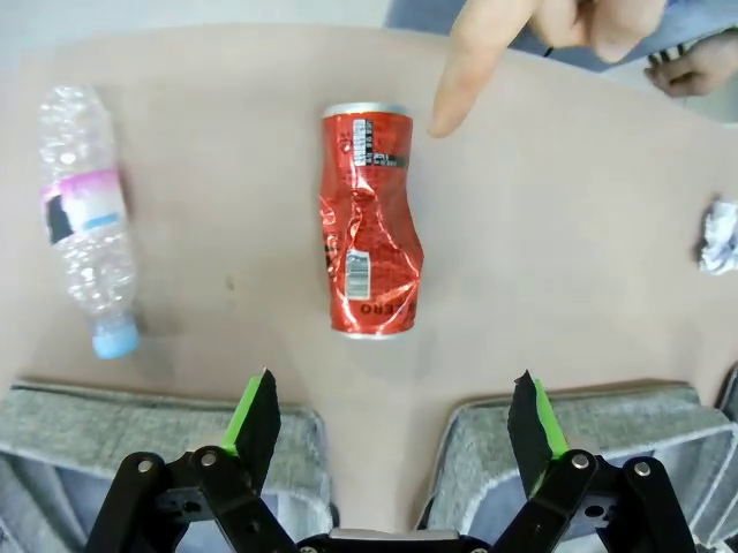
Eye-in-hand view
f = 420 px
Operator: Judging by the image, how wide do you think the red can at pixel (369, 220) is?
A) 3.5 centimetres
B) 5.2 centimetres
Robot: B) 5.2 centimetres
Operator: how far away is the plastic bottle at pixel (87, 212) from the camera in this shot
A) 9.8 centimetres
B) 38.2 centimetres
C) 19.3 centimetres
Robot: C) 19.3 centimetres
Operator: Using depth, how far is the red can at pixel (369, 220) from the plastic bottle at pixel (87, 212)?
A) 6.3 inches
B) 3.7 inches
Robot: A) 6.3 inches
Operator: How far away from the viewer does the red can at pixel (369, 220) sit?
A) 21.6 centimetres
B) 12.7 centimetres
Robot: A) 21.6 centimetres
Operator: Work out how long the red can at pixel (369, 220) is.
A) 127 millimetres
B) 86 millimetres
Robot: A) 127 millimetres
